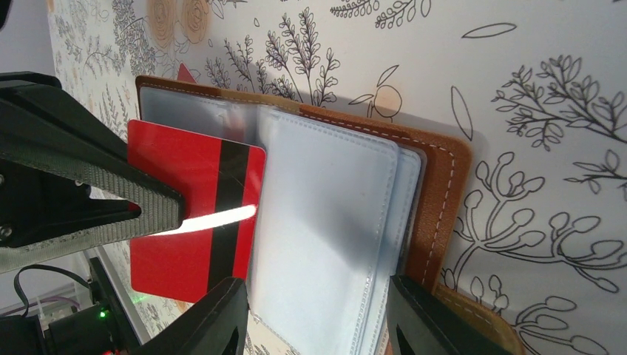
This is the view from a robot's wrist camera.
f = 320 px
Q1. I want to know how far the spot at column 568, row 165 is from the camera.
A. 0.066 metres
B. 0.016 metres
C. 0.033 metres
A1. A

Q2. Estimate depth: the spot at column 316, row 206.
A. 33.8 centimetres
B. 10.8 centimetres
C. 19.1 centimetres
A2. B

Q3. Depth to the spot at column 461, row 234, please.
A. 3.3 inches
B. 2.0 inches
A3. A

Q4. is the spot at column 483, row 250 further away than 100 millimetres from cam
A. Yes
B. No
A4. B

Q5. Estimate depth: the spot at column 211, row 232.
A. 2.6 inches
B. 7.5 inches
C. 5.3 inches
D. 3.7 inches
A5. C

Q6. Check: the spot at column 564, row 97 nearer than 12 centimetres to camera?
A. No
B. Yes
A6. B

